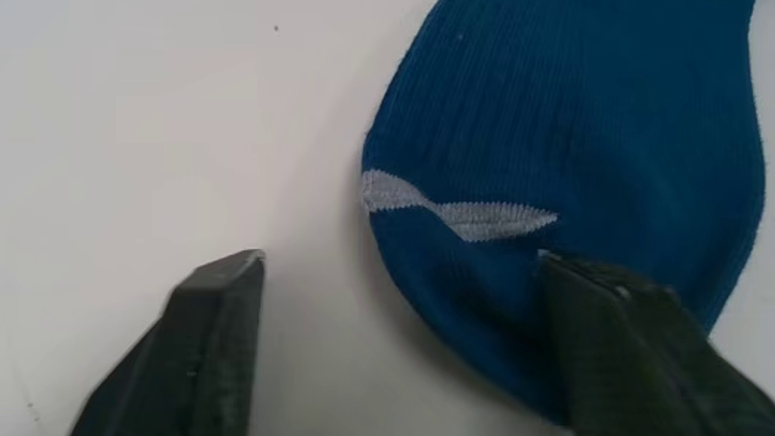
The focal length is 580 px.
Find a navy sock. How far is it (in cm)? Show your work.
Pixel: (568, 111)
Opposite edges: (410, 50), (761, 198)
Apparent span = √((761 - 410)² + (198 - 50)²) = 381 px
Physical span ≈ 7.8 cm
Distance from the camera = focal length × physical span / apparent span = 580 × 7.8 / 381 = 11.9 cm
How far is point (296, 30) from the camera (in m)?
0.133
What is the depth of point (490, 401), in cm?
9.5
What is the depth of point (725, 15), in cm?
13.5
